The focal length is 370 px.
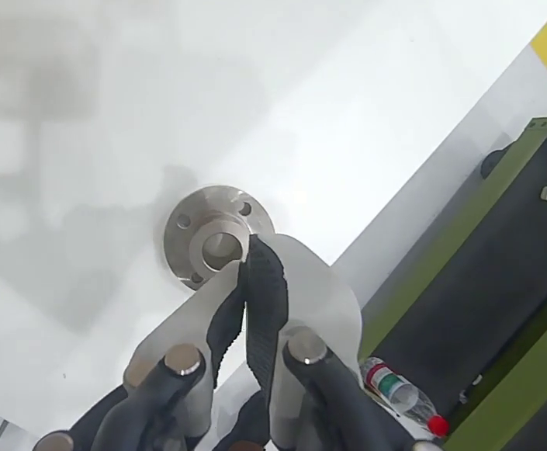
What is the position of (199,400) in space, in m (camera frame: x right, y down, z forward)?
(-0.018, 0.040, 0.080)

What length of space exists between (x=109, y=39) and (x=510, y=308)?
96.1 cm

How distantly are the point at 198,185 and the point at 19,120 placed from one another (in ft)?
0.286

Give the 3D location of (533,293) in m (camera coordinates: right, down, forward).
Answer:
(0.595, 0.156, 0.862)

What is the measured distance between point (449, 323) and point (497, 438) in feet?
1.191

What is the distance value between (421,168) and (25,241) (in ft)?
2.777

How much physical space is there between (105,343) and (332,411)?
0.166m

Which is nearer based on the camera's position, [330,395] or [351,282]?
[330,395]

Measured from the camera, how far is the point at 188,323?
0.320 feet

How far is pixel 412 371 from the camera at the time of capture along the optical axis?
0.831 meters

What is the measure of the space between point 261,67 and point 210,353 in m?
0.142

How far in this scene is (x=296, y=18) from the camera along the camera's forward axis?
18.1 centimetres

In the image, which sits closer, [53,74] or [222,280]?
[222,280]

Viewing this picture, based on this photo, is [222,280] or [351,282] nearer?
[222,280]

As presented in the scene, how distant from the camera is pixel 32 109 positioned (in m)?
0.170

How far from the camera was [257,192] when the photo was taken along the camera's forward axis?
19.4 centimetres

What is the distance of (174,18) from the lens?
17.3 centimetres

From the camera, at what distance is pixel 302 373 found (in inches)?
3.16

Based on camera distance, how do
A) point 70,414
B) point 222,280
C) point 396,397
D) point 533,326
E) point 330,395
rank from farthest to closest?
point 533,326
point 396,397
point 70,414
point 222,280
point 330,395

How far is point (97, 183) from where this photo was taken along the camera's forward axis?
18.1 centimetres

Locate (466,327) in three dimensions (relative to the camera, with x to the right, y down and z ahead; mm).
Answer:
(431, 231, 838)

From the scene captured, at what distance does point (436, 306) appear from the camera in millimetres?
803

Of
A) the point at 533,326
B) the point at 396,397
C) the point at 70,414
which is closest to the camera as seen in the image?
the point at 70,414
